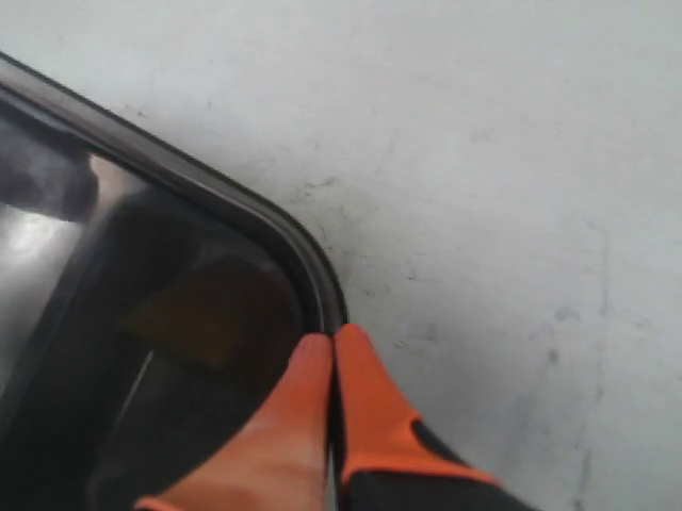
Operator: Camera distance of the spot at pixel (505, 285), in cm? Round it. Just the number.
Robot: 18
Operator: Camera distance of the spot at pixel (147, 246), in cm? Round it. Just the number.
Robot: 20
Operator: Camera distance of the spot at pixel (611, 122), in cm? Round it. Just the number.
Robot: 18
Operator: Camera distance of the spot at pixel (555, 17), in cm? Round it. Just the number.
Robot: 18
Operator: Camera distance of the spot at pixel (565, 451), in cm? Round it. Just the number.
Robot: 17
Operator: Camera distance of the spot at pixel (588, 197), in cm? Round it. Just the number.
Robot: 18
